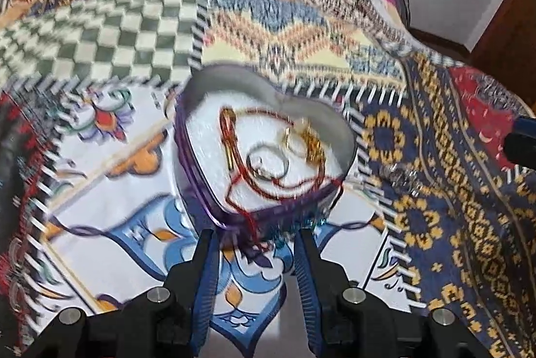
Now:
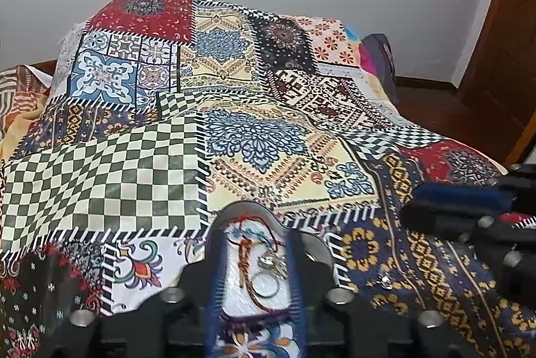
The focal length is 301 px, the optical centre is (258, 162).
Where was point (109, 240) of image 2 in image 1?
[73, 90]
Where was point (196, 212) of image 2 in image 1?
[186, 64]
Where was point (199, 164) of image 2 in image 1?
[199, 16]
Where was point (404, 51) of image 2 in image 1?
[418, 8]
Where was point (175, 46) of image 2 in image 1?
out of view
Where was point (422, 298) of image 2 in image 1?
[455, 212]
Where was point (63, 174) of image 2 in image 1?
[40, 35]
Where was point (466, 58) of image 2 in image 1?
[483, 25]
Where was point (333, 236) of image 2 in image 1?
[354, 115]
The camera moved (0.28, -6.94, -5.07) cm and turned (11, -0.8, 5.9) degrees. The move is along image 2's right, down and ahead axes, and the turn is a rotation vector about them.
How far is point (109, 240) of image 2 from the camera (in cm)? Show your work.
Match in image 1: (73, 90)
Lens distortion: too large to triangulate
Depth: about 23.1 cm
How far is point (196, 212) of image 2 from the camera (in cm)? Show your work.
Match in image 1: (186, 64)
Lens distortion: too large to triangulate
Depth: about 26.8 cm
